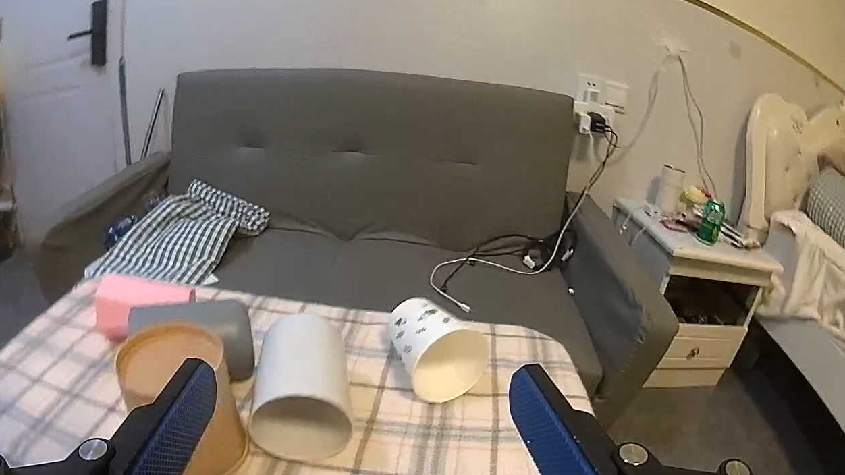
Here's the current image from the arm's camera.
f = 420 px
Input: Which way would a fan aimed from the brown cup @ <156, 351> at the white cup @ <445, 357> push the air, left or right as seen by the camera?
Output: Right
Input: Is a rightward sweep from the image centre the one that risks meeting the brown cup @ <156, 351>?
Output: No
